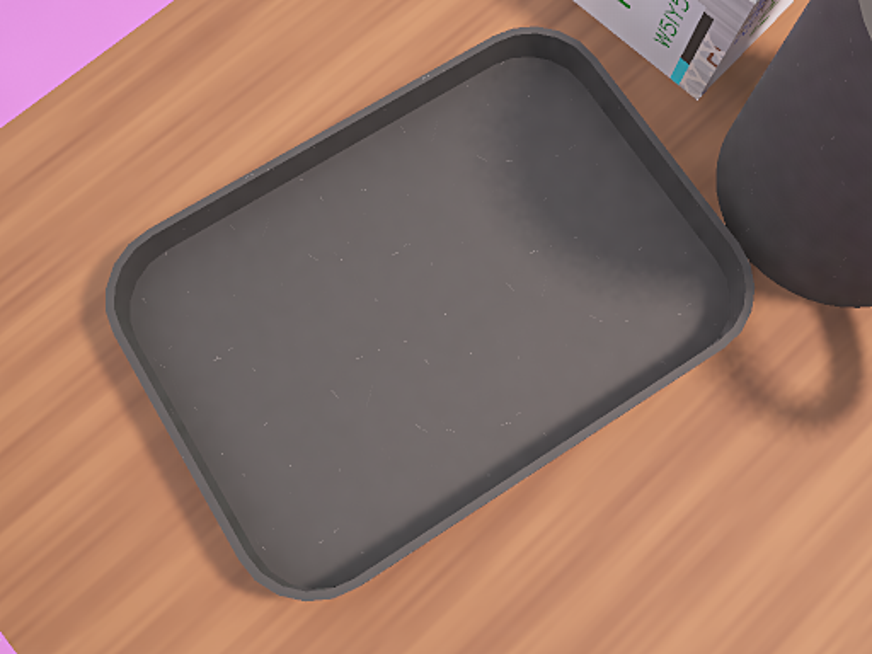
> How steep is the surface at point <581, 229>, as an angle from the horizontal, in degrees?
Approx. 0 deg.
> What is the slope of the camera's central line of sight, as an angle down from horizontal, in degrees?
Approx. 75 deg.
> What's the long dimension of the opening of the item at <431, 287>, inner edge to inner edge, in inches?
Approx. 6.5 inches.
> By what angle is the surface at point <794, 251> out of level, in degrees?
Approx. 88 deg.
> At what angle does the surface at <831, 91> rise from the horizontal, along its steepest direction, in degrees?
Approx. 88 deg.
